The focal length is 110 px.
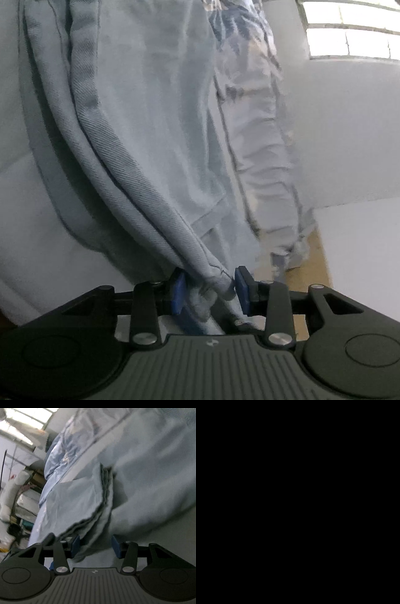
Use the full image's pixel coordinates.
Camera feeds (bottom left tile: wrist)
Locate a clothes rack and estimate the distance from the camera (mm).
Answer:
(3, 465), 1458 mm

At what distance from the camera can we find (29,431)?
1038 mm

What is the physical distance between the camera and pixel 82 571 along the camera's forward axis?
55 millimetres

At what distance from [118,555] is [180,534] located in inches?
2.99

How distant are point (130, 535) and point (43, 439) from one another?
1567 millimetres

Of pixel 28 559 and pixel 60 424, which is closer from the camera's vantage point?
pixel 28 559

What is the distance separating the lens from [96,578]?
5.0 cm

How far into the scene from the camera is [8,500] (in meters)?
1.294

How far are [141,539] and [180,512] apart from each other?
5.9 cm

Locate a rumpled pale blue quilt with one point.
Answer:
(70, 445)

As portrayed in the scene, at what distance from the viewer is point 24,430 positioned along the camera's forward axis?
100.8cm

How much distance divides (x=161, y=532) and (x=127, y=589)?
10.2 centimetres

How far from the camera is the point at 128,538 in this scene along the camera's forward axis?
4.95 inches

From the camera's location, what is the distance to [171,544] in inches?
4.05

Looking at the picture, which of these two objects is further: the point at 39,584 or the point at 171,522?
the point at 171,522

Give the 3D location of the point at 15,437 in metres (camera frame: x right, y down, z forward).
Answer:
(-1.355, -1.177, 1.247)

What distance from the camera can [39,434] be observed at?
1126mm

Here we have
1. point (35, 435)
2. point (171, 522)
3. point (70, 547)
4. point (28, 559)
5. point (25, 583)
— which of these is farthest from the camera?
point (35, 435)

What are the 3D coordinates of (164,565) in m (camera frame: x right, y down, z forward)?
(0.041, 0.036, 0.054)
